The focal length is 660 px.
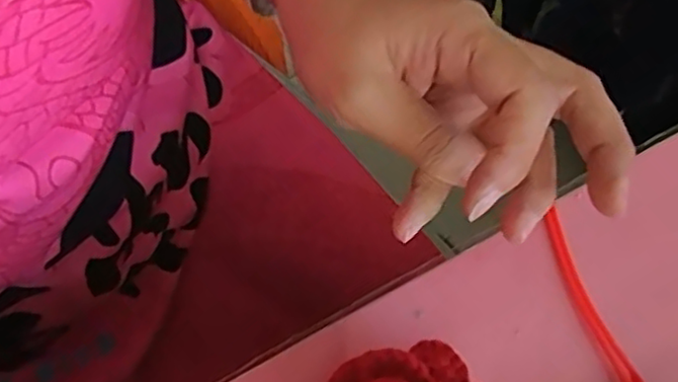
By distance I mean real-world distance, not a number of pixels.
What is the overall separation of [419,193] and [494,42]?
0.197 ft

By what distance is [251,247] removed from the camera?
0.52m

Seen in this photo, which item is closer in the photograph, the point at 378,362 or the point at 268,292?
the point at 378,362

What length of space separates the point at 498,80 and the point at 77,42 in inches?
6.19

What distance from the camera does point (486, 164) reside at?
21.4 cm

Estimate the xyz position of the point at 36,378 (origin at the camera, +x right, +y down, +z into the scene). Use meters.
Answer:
(-0.229, 0.142, 0.490)

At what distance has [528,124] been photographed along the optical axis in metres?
0.21

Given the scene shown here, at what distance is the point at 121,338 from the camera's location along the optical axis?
19.42 inches

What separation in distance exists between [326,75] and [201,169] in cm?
25.7

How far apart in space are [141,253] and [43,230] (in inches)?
4.43

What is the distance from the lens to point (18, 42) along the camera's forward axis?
21.8 centimetres

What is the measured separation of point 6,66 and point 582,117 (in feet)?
0.65

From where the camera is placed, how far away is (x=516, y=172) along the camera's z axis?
214 millimetres

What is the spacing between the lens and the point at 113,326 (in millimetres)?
494

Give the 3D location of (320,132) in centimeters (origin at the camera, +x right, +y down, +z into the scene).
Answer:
(-1.5, -4.8, 55.0)

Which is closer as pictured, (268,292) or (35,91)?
(35,91)

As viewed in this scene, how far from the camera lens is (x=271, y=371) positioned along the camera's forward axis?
10.41 inches

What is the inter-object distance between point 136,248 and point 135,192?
0.202ft

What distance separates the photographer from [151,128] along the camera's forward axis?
0.42 m

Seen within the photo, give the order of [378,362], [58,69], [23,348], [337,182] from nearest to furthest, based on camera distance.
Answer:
1. [378,362]
2. [58,69]
3. [23,348]
4. [337,182]

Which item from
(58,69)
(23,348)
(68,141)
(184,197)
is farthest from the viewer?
(184,197)

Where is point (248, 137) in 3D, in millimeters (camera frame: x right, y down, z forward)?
(-70, -41, 514)

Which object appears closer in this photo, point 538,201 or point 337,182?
point 538,201
